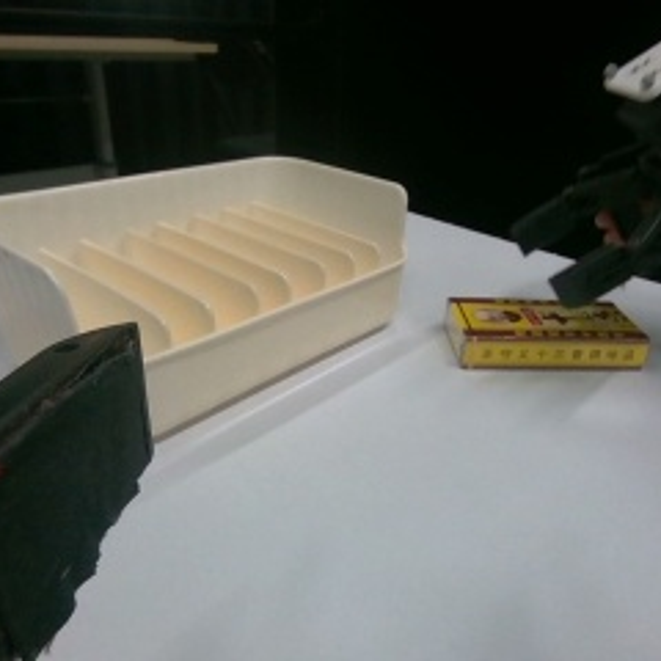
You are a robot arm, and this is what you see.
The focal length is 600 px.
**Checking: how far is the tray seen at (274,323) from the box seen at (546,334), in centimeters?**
17.1 centimetres

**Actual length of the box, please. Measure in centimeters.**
12.5 centimetres

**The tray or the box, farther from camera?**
The box

